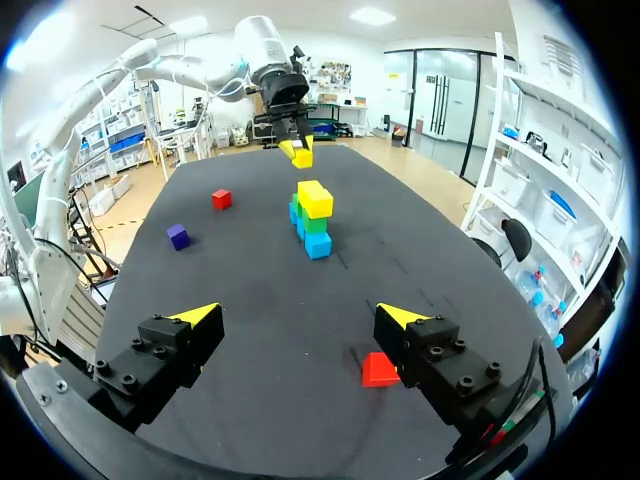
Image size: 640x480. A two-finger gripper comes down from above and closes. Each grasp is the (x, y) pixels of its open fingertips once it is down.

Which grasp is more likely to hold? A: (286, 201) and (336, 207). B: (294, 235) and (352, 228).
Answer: A

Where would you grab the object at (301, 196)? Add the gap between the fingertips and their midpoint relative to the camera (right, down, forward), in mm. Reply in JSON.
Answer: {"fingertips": [[289, 217], [337, 205]], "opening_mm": 79, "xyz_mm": [11, -33, 303]}

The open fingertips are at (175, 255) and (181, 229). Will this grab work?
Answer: Yes

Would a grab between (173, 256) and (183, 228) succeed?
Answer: Yes

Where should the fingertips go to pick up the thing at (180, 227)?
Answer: [[160, 245], [201, 236]]

